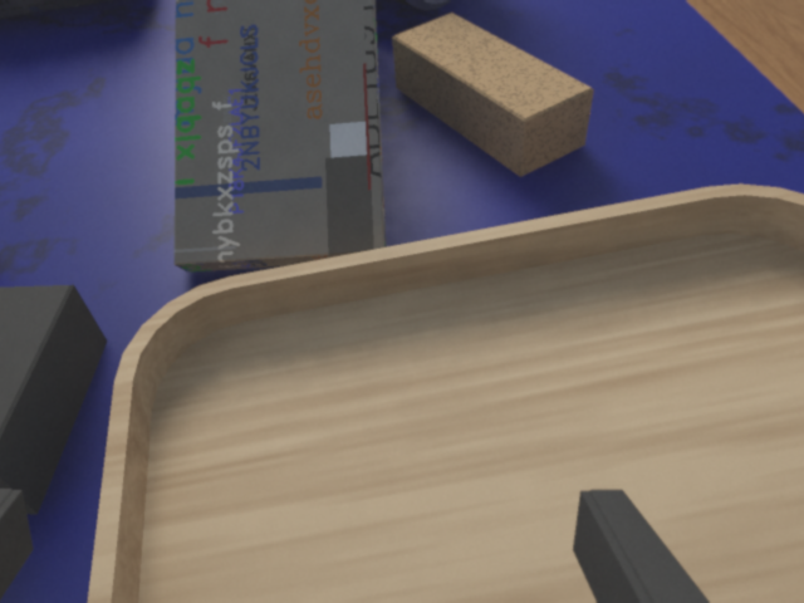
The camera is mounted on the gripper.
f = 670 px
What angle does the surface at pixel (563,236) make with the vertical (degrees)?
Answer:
0
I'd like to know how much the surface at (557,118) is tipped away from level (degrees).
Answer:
90
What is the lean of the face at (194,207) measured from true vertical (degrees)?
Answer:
56
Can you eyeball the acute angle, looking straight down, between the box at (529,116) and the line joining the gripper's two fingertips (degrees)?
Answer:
60
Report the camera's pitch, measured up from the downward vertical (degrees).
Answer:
43
